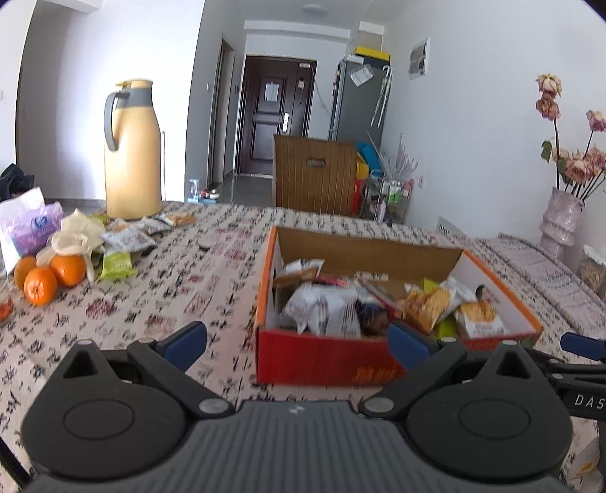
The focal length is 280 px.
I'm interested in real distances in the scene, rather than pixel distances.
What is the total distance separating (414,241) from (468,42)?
4.848 ft

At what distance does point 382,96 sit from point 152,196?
2864 millimetres

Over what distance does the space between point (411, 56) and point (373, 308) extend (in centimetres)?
259.8

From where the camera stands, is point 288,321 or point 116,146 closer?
point 288,321

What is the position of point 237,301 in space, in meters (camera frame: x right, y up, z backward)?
(-0.075, -0.059, -0.345)

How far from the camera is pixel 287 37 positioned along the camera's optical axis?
3583mm

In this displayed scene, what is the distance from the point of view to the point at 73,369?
63 millimetres

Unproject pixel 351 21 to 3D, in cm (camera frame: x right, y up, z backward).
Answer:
(75.8, 326.4, -294.0)

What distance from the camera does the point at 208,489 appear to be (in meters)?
0.034

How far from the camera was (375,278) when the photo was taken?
0.438m

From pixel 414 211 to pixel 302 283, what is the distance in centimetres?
186.2

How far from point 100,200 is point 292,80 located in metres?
3.381

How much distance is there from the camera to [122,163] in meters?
0.481

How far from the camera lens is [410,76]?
1.998 metres

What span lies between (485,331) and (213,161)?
3.815 metres

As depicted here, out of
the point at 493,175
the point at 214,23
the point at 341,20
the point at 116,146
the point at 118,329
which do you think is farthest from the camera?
the point at 341,20

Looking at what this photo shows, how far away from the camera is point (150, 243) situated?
0.424 meters

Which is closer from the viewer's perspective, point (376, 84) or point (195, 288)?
point (195, 288)

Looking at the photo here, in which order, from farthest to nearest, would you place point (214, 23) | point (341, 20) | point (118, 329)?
1. point (341, 20)
2. point (214, 23)
3. point (118, 329)

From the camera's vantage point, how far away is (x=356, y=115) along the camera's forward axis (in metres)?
2.725

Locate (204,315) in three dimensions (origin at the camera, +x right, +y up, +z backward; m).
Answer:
(-0.109, -0.071, -0.312)

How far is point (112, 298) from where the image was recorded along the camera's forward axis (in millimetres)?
305

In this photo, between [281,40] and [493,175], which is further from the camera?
[281,40]
